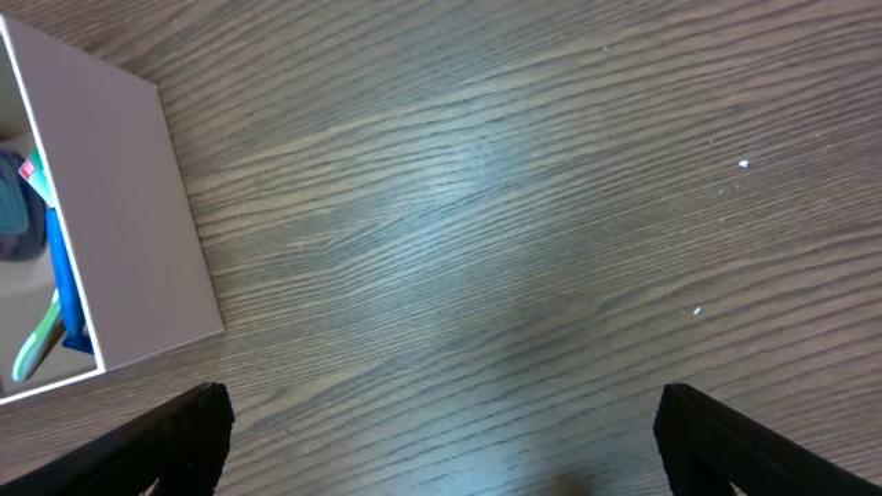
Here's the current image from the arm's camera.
<question>Still short of the box at pixel (80, 112) after the jaws advance 30 cm straight ahead? Answer yes or no.</question>
<answer>No.</answer>
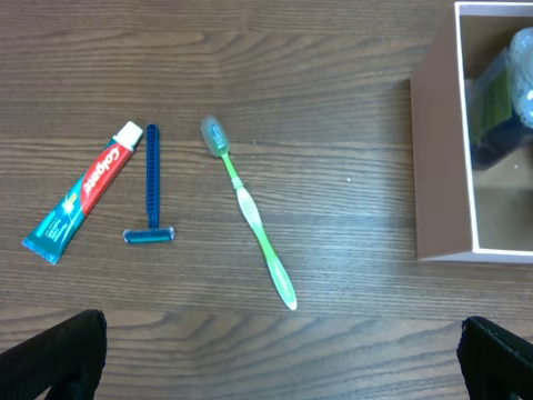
<question>Still short of the box at pixel (502, 215) after the jaws advance 40 cm straight ahead? Answer yes or no.</question>
<answer>No.</answer>
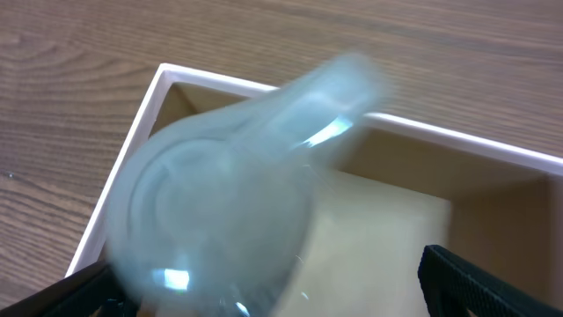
<question>Still short of the box at pixel (497, 180) after the jaws advance 3.3 cm straight ahead? Answer yes or no.</question>
<answer>Yes.</answer>
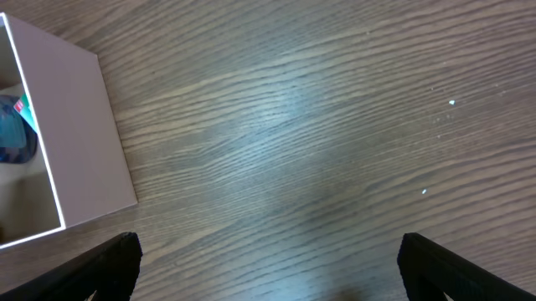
<question>Still short of the box at pixel (62, 189) after the jaws advance 20 cm straight ahead? Answer yes or no.</question>
<answer>No.</answer>
